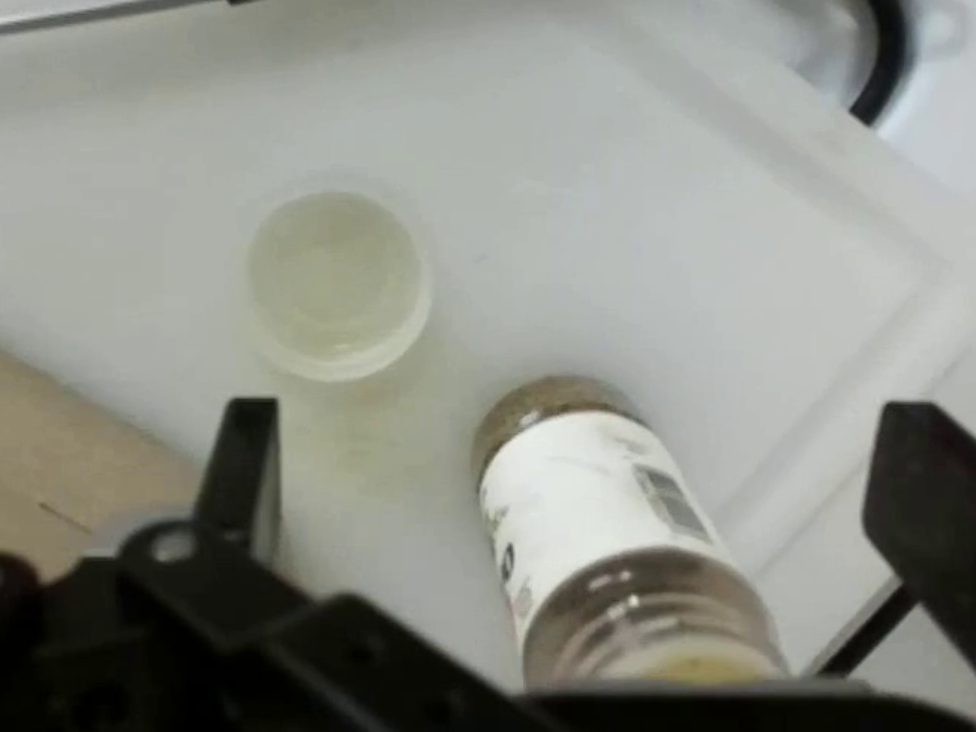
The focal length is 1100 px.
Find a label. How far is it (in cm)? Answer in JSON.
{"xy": [585, 497], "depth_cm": 21.4}
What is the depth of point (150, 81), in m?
0.25
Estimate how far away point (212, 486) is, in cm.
12.9
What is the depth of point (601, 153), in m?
0.25
